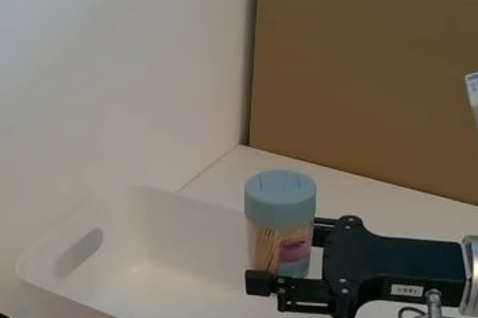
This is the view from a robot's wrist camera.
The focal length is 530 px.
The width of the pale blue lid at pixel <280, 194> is 4.7 cm.
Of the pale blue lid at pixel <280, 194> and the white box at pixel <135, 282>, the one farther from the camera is the white box.
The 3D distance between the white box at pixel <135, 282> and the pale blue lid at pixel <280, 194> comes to 33.9 cm.
